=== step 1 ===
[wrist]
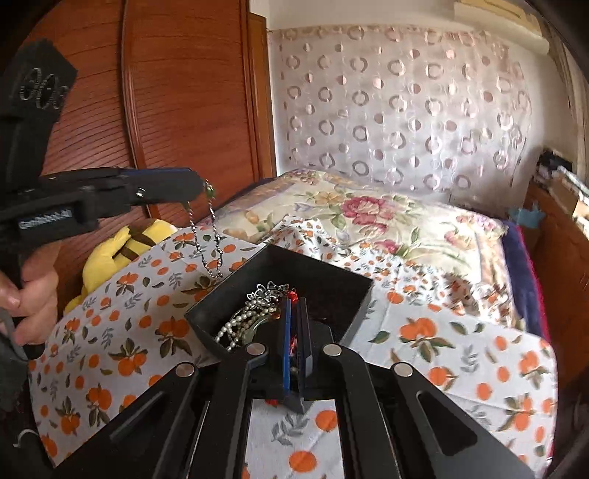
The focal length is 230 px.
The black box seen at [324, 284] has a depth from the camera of 234 mm.
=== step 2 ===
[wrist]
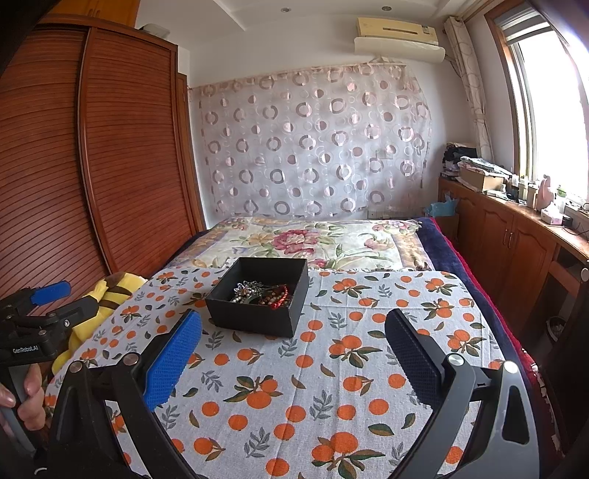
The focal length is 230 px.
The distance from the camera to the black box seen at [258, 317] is 289 mm.
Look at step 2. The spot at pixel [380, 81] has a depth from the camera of 1563 mm.
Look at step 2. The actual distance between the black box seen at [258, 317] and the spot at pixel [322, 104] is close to 2079 mm.
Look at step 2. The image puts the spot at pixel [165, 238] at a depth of 1165 mm.
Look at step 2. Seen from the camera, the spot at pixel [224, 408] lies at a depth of 199 mm.
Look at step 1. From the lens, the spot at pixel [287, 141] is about 2130 mm away.
